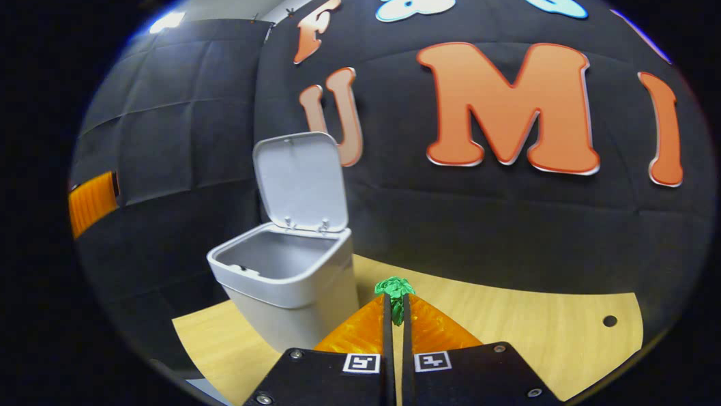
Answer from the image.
distance the lid at (x=302, y=181) and the bin at (x=292, y=286)
I need it in centimeters. Return JSON. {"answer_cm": 21.7}
Checking: how far is point (x=332, y=282) from point (x=501, y=320)? I need it in centimeters. Return JSON. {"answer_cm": 39.7}
Am I right that the lid at (x=302, y=181) is closer to the camera than the bin at (x=292, y=286), or not? Return JSON. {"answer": false}
Camera-to-point (x=366, y=111) range? I need it in centimeters. Return JSON. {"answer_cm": 50.9}
Give the depth of point (x=501, y=320) relative to the camera. I need it in centimeters. Return JSON. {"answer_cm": 34.6}
From the camera's point of view, is point (x=332, y=282) or point (x=404, y=69) farther away? Return JSON. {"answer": "point (x=404, y=69)"}
In terms of distance to the camera, which is greater: point (x=441, y=244) or point (x=303, y=71)? Return JSON. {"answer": "point (x=303, y=71)"}
